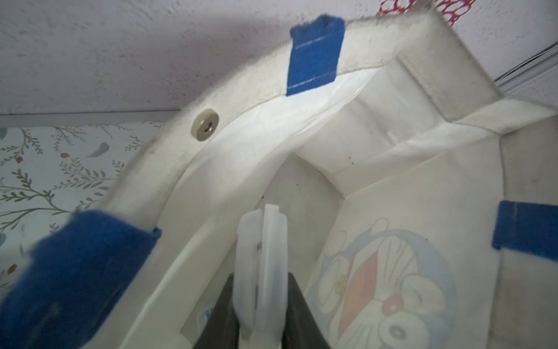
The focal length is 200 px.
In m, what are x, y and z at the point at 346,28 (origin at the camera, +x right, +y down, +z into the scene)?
(0.042, -0.071, 0.102)

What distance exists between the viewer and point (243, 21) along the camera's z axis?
233 mm

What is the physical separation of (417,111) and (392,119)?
1.9 cm

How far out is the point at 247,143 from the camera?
0.414 feet

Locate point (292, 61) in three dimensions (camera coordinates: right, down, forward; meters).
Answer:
(0.014, -0.054, 0.100)

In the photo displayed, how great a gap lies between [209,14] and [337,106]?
0.173 metres

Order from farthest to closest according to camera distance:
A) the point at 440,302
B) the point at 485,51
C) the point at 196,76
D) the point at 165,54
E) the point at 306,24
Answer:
the point at 485,51, the point at 196,76, the point at 165,54, the point at 440,302, the point at 306,24

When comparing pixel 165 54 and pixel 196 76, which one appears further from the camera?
pixel 196 76

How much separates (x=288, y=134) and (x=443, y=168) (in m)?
0.145

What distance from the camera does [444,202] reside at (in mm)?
163

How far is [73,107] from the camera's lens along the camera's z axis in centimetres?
28.2

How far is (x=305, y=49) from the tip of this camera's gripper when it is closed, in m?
0.112

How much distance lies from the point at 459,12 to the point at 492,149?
285mm

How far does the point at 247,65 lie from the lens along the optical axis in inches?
3.38

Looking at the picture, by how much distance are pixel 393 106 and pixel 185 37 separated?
23.7cm

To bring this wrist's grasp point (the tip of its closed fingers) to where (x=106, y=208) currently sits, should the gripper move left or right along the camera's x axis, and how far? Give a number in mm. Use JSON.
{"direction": "left", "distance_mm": 51}

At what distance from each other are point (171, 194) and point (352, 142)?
0.190 m

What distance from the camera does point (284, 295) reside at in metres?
0.066

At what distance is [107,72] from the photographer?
9.73 inches

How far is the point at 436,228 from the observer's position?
6.27 inches

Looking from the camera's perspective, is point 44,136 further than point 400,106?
Yes

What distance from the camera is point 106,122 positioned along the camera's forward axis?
11.09 inches

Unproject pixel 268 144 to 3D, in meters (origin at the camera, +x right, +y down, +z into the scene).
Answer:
(0.002, -0.020, 0.144)

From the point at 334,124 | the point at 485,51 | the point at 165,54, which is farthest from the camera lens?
the point at 485,51

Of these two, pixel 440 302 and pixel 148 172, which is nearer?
pixel 148 172

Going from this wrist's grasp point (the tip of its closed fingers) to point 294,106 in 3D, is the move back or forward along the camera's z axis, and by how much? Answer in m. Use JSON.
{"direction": "forward", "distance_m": 0.028}

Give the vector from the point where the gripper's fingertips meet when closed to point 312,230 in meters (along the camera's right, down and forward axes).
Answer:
(0.070, 0.031, 0.196)
